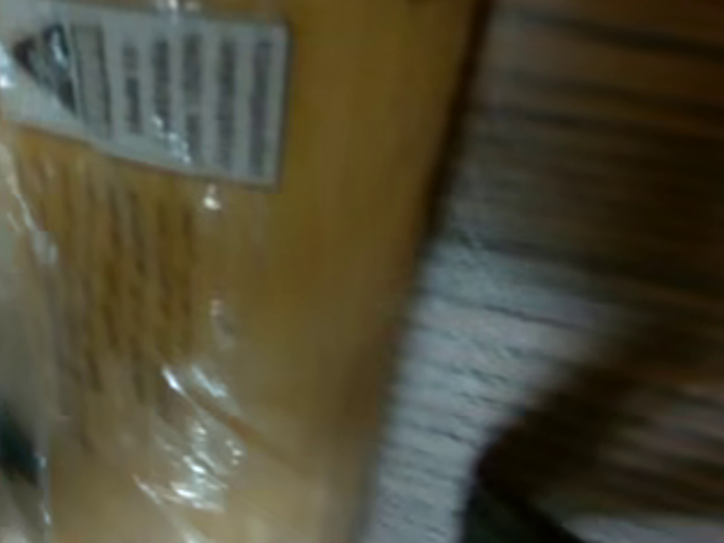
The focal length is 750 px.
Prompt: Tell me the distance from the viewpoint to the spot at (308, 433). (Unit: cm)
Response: 7.6

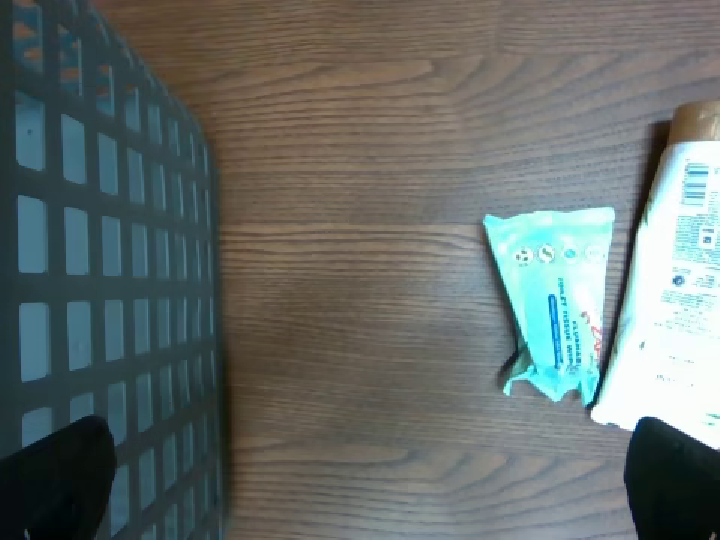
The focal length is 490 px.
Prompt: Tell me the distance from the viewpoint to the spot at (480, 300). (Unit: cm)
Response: 34.8

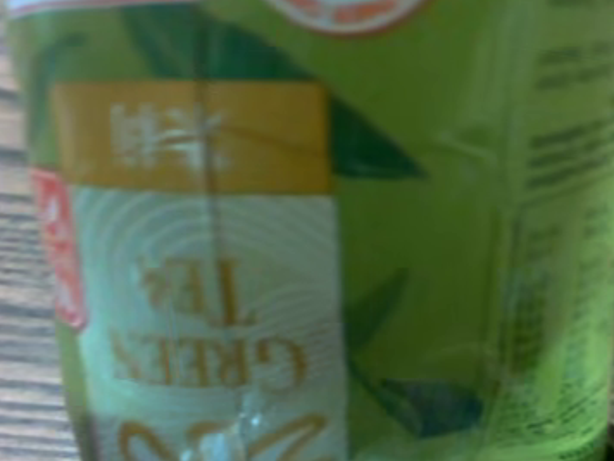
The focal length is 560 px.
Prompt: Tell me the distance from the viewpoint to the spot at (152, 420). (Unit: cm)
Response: 6.5

